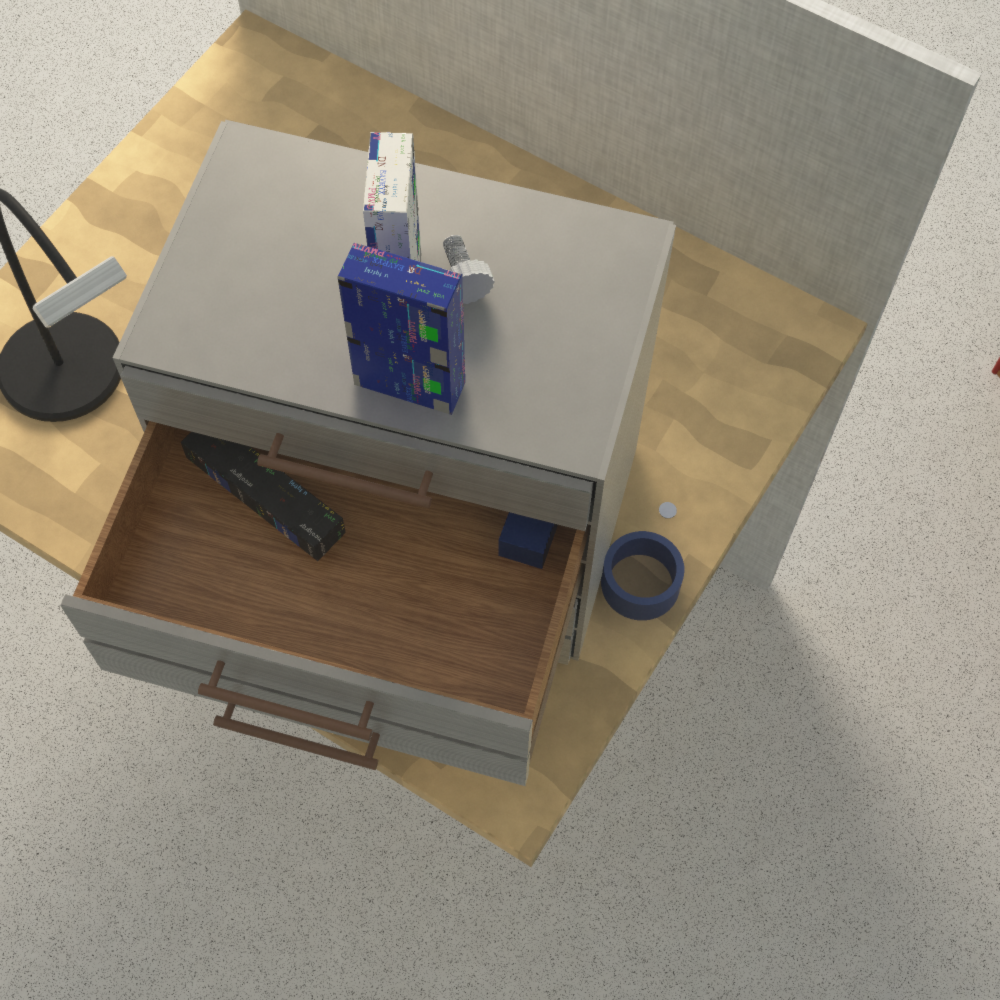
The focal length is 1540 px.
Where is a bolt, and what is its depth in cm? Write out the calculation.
Location: (470, 270)
Edge pixels: (456, 235), (480, 297)
Apparent size = √((480 - 456)² + (297 - 235)²) = 66 px
True size ≈ 6.4 cm
Distance = focal length · true size / apparent size = 1540 · 6.4 / 66 = 149.3 cm
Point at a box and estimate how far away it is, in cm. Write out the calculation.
Location: (404, 327)
Edge pixels: (343, 310), (463, 346)
Apparent size = √((463 - 343)² + (346 - 310)²) = 125 px
True size ≈ 10.8 cm
Distance = focal length · true size / apparent size = 1540 · 10.8 / 125 = 133.1 cm
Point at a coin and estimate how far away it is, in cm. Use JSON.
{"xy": [667, 510], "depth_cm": 187.6}
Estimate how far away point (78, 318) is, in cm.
197.6
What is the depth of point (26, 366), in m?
1.944
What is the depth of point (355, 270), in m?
1.266
